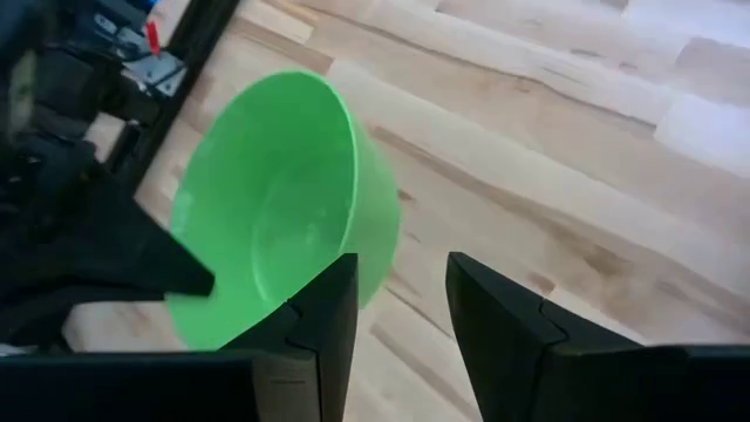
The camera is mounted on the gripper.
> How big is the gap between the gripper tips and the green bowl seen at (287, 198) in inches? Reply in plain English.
I'd put it at 4 inches.
